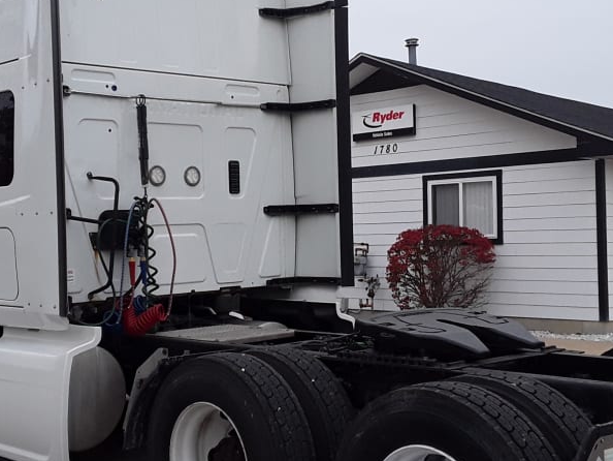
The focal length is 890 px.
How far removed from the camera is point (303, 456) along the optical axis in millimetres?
3835

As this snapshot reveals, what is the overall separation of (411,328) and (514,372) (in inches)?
25.3

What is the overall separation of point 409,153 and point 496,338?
34.2ft

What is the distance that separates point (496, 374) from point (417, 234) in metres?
9.85

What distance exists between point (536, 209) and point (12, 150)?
9667 mm

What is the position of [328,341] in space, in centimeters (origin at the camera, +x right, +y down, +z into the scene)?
(12, 63, 505)

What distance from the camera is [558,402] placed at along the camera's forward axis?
3.32 meters

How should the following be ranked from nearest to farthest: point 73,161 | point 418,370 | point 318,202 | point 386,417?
point 386,417 < point 418,370 < point 73,161 < point 318,202

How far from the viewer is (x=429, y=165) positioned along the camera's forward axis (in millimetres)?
14596

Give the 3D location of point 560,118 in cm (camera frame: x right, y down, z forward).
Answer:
(370, -163, 1324)

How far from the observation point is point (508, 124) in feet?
44.8

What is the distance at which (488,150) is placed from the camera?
1388 cm

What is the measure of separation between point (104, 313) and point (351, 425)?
2.28 m

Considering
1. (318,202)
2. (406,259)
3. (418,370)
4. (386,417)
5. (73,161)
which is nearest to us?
(386,417)

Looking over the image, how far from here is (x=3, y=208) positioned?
209 inches

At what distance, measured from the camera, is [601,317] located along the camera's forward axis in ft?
42.0

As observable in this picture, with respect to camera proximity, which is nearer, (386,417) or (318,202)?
(386,417)

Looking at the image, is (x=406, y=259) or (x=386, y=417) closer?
(x=386, y=417)

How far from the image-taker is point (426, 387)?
3.37 meters

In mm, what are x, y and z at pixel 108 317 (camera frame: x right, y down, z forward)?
(-1173, 517, 5226)

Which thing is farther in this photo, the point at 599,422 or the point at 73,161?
the point at 73,161

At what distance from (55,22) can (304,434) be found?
2681 mm

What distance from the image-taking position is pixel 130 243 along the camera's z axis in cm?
529
